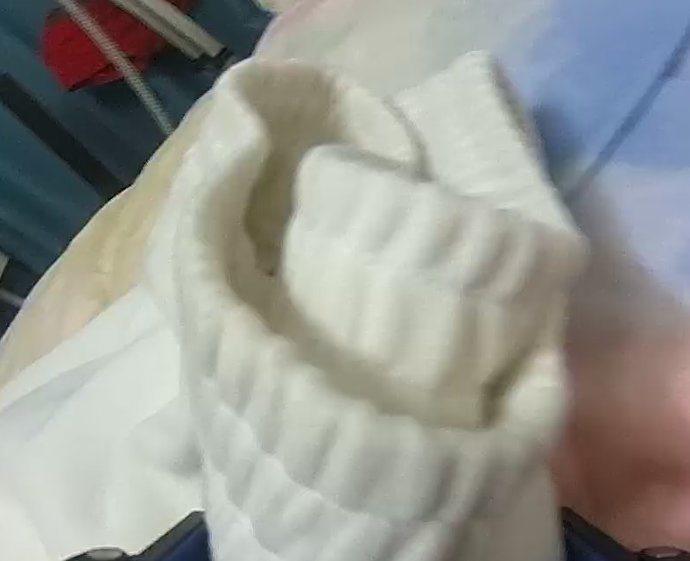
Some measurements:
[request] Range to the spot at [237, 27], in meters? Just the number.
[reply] 1.50
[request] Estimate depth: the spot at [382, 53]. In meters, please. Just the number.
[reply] 0.33
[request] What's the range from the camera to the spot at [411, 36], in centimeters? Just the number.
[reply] 32
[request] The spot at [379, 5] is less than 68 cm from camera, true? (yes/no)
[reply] yes
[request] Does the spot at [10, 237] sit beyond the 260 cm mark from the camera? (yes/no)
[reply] no
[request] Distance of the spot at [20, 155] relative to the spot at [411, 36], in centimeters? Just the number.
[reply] 159
